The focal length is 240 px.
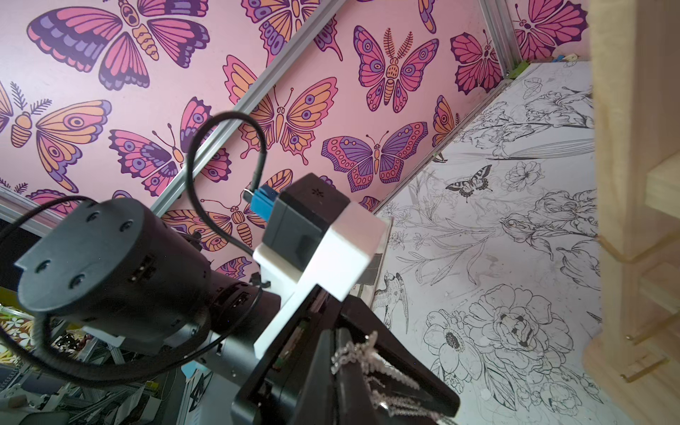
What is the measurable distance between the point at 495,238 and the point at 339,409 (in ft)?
1.387

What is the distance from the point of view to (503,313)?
330 mm

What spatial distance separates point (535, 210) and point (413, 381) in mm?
379

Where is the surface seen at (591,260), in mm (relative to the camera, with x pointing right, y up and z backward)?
(325, -62, -300)

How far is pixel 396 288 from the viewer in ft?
1.532

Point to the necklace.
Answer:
(354,350)

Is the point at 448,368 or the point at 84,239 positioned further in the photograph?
the point at 448,368

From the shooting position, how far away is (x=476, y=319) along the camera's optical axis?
0.348 m

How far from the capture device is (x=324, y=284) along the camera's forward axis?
4.92 inches

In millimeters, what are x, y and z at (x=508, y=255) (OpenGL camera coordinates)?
(269, -67, -367)

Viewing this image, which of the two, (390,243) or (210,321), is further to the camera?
(390,243)

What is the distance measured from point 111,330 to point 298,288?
0.101 metres

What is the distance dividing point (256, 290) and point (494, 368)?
12.74 inches

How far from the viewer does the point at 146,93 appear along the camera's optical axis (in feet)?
1.557

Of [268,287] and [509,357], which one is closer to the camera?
[268,287]

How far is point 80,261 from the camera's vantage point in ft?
0.376

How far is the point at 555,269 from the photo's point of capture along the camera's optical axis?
12.57 inches

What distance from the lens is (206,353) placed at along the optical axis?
16.2 cm
